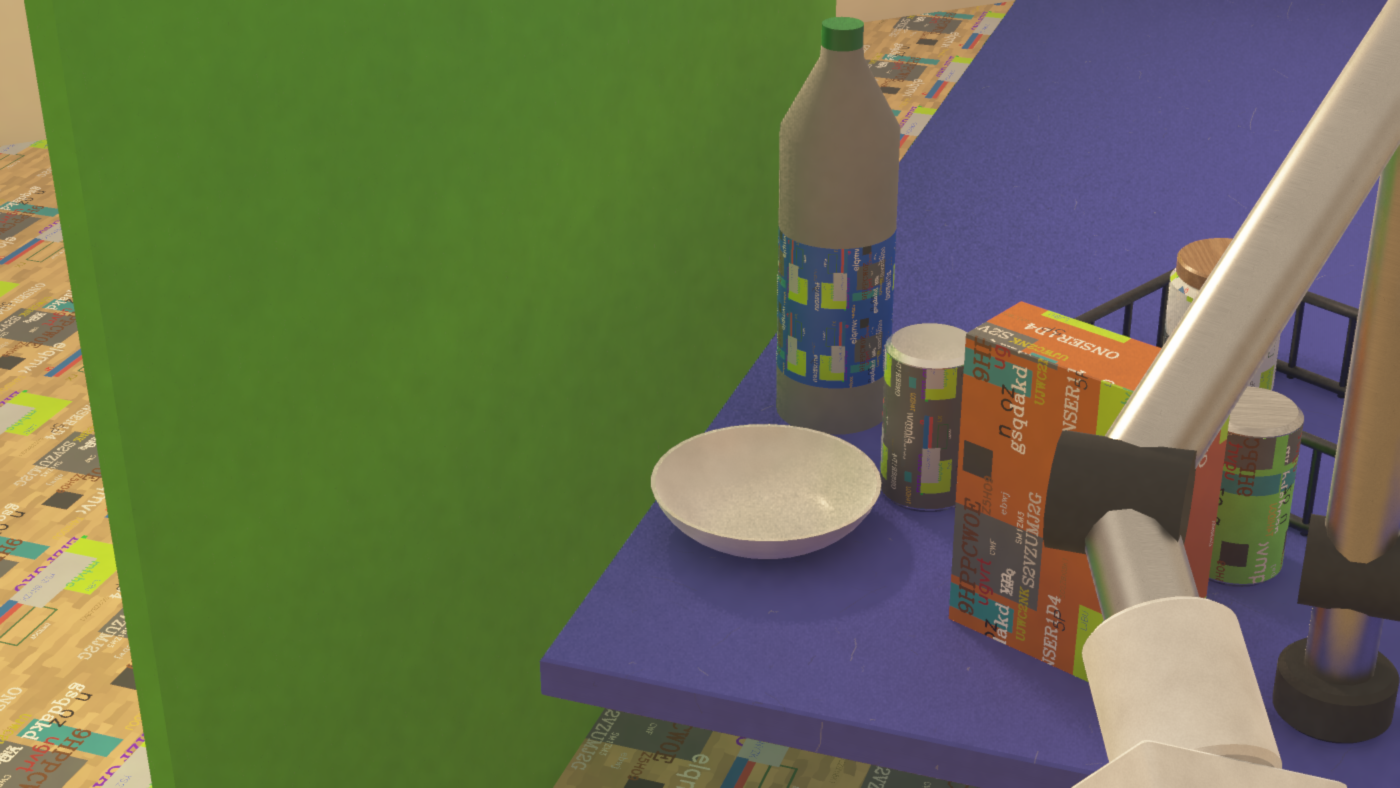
Prompt: Tell me the distance from the camera to the point at [540, 222].
Response: 1.98 meters

Prompt: distance camera the can at [922, 416]
Response: 1.45 meters

Prompt: Length of the straight line joining the bowl at [765, 489] and the point at [807, 358]?
Response: 0.12 meters

Prompt: Please verify whether the lens is less than 2 meters from the bowl at [765, 489]. Answer yes or no.
Response: yes

Prompt: How far off is the point at [1392, 247] from whoever took this picture?
Response: 1.11 meters

